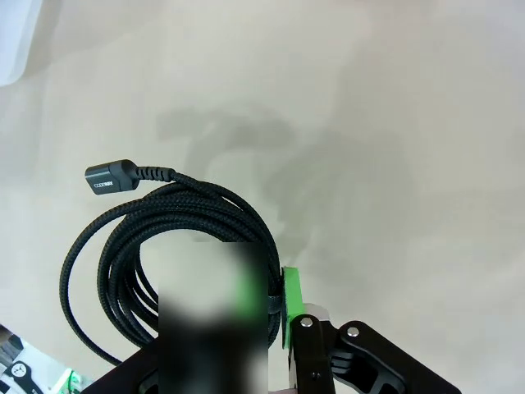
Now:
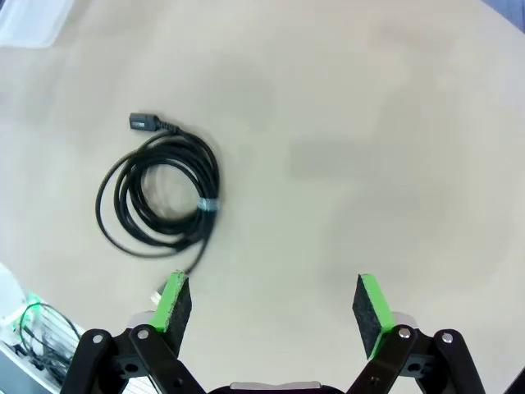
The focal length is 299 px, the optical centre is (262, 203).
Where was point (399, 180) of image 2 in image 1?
[514, 172]
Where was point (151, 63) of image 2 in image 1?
[164, 66]
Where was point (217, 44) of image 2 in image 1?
[260, 21]
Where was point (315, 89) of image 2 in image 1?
[413, 70]
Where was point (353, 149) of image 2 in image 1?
[468, 144]
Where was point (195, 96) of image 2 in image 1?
[245, 102]
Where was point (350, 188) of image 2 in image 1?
[468, 193]
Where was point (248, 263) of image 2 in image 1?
[355, 306]
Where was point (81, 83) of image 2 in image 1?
[69, 115]
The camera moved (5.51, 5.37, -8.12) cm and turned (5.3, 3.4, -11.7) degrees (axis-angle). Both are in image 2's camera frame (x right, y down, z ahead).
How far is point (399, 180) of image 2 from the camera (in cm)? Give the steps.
Match in image 1: (514, 172)
Lens distortion: too large to triangulate
Depth by eye ≈ 26.5 cm
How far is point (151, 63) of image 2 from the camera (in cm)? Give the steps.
Match in image 1: (164, 66)
Lens distortion: too large to triangulate
Depth by eye ≈ 27.4 cm
